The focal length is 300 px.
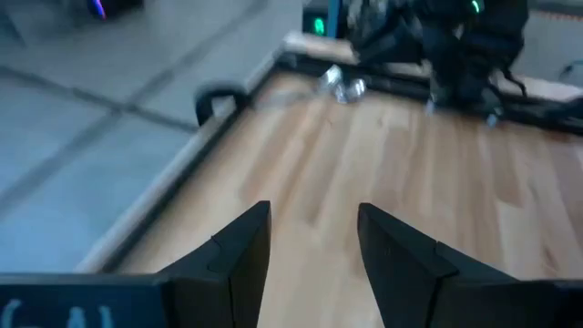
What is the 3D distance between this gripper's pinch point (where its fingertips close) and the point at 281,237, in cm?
26.4

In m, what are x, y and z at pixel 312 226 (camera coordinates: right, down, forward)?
(0.024, 0.075, 0.375)

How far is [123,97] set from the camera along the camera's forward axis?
2.12m

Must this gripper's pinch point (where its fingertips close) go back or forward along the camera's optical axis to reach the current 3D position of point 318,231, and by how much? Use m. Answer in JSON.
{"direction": "forward", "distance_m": 0.260}

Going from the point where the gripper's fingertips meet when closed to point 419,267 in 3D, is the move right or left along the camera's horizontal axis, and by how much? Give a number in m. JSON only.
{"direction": "right", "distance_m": 0.018}

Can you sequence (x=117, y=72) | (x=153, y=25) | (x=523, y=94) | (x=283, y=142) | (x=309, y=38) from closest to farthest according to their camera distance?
(x=283, y=142)
(x=523, y=94)
(x=309, y=38)
(x=117, y=72)
(x=153, y=25)

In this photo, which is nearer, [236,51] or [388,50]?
[388,50]

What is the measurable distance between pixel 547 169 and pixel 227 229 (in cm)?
55.0

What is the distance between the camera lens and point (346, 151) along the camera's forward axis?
0.47 meters

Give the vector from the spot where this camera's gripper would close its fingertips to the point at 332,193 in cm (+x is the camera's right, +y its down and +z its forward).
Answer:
(4.5, 1.8, 30.2)

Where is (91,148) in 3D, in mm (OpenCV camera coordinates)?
(-1202, -114, 1739)

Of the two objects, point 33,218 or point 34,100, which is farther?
point 34,100

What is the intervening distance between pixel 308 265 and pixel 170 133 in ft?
5.70

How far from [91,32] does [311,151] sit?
3381 millimetres

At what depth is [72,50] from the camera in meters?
2.60

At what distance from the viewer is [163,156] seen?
170.3cm

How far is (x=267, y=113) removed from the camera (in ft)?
1.75

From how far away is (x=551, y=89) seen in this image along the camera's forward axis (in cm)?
54.4

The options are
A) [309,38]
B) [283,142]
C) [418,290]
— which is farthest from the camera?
[309,38]

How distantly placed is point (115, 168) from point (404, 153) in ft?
5.41

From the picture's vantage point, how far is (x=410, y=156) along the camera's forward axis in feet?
1.52

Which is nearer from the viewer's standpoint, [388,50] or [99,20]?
[388,50]

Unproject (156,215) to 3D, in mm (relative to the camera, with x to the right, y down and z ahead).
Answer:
(-175, 61, 374)

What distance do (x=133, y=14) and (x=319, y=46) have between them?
3.39m

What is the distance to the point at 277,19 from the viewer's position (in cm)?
313.1

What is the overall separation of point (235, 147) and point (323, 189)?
15.9 cm

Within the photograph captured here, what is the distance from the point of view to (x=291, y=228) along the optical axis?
0.37 meters
